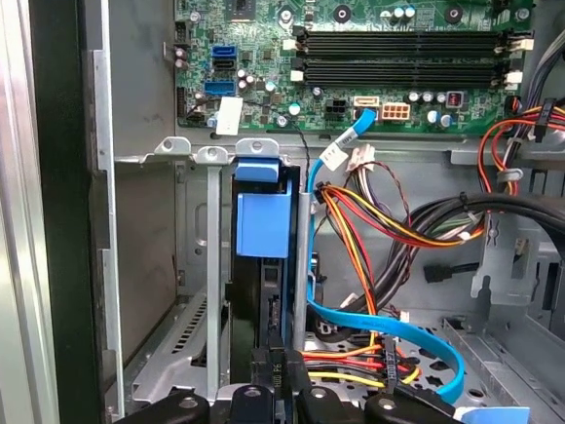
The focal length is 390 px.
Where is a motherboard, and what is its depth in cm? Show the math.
Location: (313, 52)
Edge pixels: (172, 51), (522, 59)
Size in the image = sqrt((522 - 172)**2 + (59 - 51)**2) = 350 px
Physical size ~ 23.3 cm
Depth = focal length * physical size / size in the image = 390 * 23.3 / 350 = 26.0 cm
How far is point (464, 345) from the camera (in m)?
0.264
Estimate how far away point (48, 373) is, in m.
0.373
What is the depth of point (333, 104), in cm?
27.1
